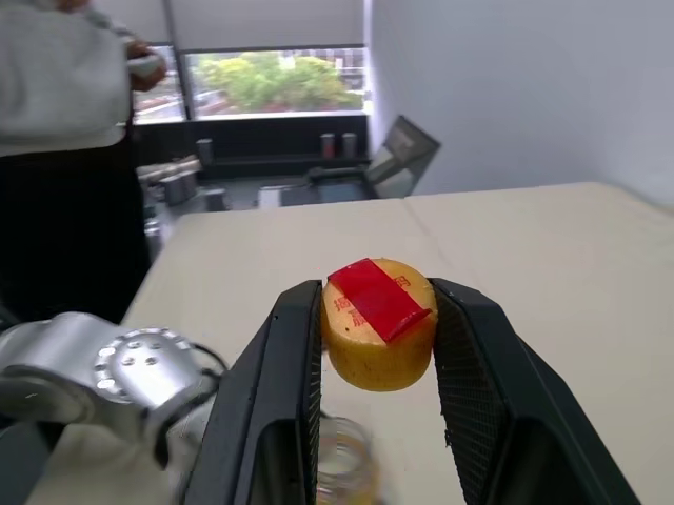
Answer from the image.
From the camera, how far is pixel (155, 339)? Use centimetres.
Its depth is about 28.9cm.

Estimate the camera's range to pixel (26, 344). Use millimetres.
275mm.

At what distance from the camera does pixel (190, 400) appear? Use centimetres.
The depth is 25.9cm.

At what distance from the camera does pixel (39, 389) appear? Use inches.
The depth is 10.5in.

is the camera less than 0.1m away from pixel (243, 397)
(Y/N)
Y.

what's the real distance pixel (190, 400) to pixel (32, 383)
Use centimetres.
My estimate is 10.4cm.

